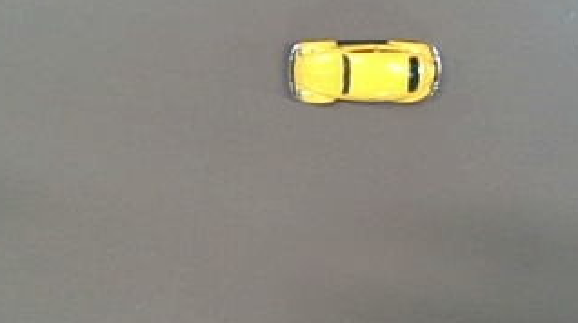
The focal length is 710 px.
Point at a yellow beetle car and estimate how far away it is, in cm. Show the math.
Pixel: (366, 71)
Edges: (289, 72), (440, 72)
Size in pixels = 440 - 289 = 151 px
Physical size ≈ 11.2 cm
Depth = focal length · physical size / size in pixels = 710 · 11.2 / 151 = 52.7 cm
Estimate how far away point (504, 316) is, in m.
0.579
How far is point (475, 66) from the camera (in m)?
0.543
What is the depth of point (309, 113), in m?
0.554
